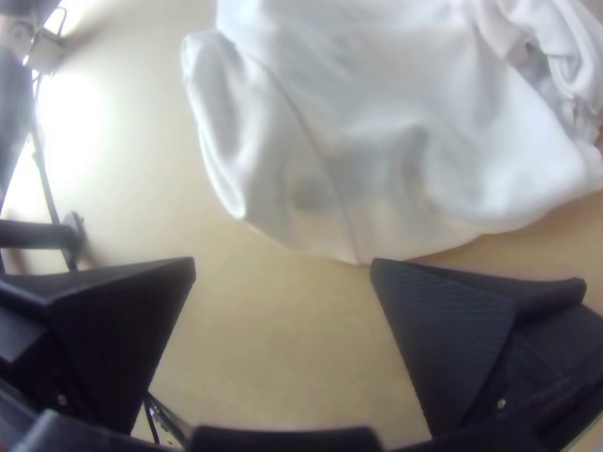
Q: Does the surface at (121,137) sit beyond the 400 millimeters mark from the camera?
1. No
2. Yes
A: 1.
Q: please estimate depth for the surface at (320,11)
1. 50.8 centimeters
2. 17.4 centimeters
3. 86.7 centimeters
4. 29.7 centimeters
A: 2.
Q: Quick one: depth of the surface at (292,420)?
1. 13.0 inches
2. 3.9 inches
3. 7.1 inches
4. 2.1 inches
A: 3.
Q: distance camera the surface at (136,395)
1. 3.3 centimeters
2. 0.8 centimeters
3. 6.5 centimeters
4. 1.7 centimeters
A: 3.
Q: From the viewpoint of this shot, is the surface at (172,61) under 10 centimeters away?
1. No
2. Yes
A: 1.
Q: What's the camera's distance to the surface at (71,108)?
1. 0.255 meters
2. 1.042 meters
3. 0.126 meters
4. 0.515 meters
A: 1.
